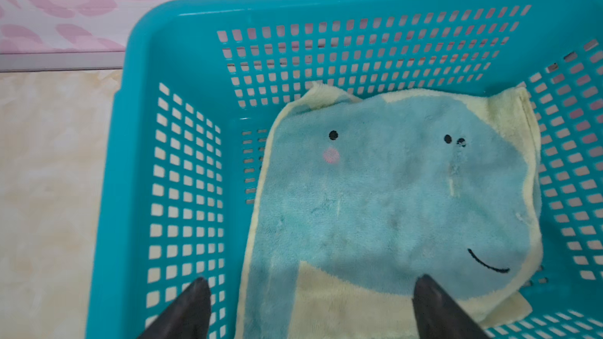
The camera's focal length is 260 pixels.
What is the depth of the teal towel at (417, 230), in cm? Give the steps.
Real size: about 23.8 cm
Edge pixels: (251, 228), (540, 233)
Apparent size = sqrt((540 - 251)^2 + (233 - 228)^2) = 289 px
Depth = focal length * real size / apparent size = 260 * 23.8 / 289 = 21.4 cm
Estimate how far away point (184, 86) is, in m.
0.191
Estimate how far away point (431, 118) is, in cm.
25.3
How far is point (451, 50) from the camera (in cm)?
23.0
